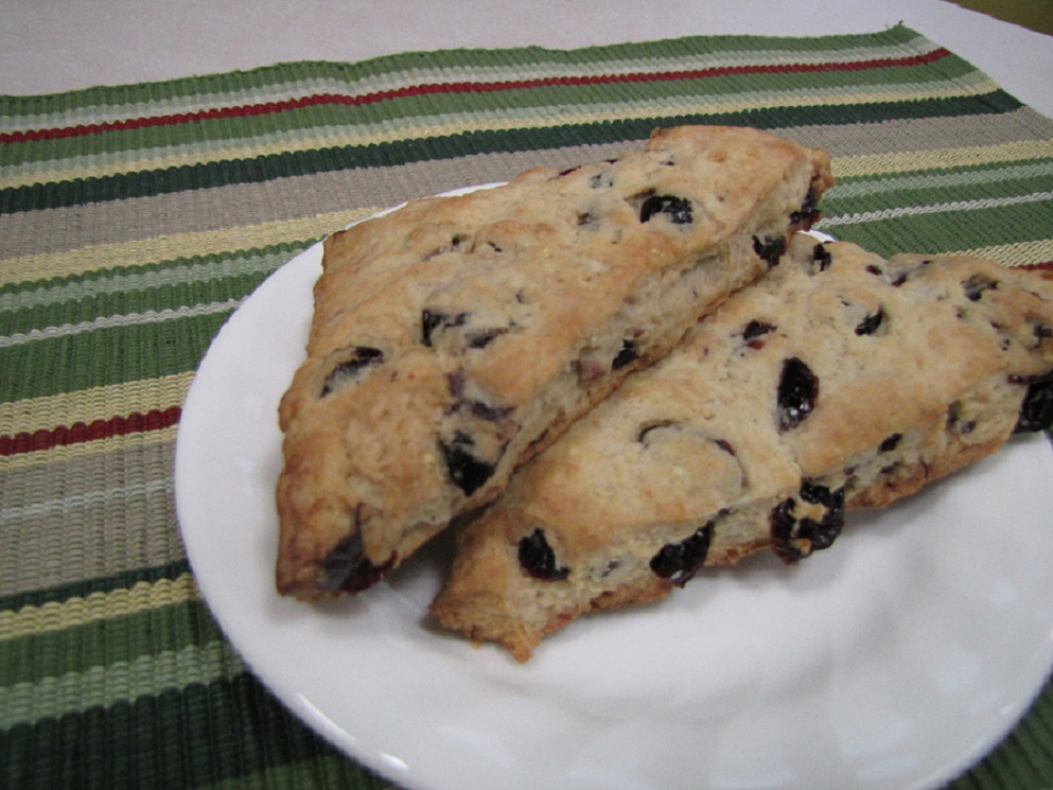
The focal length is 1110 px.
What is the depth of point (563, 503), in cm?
20.9
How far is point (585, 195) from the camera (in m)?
0.238
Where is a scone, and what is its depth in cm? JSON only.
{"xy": [506, 331], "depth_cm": 20.7}
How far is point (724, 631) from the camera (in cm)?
21.5
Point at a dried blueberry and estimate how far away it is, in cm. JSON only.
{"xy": [351, 566], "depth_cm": 19.4}
